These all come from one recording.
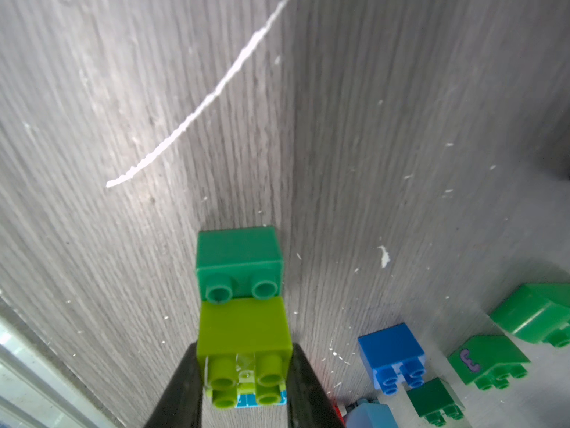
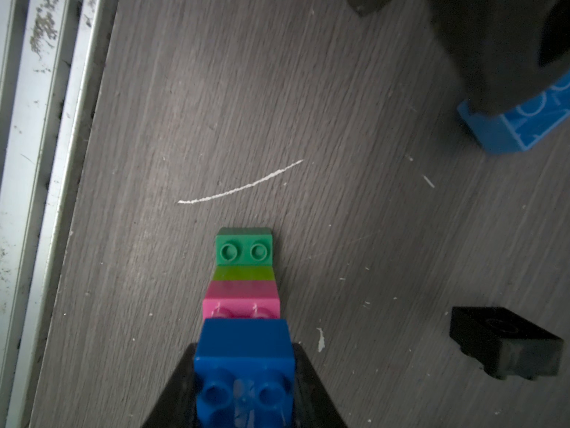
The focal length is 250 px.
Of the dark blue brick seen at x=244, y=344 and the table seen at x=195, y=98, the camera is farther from the table.
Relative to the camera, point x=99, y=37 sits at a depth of 13.1 centimetres.
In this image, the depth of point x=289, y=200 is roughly 15.3 centimetres.
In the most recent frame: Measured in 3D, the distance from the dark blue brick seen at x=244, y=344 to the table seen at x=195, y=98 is 12.6 centimetres.
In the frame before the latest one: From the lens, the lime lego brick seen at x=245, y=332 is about 7.7 centimetres away.
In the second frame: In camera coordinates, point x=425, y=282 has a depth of 16.8 centimetres.
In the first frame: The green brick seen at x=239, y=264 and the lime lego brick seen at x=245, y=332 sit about 2.0 centimetres from each other.
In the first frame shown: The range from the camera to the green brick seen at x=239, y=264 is 8.1 centimetres.
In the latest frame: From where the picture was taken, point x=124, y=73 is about 13.5 centimetres away.
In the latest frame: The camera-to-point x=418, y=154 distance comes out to 15.7 centimetres.
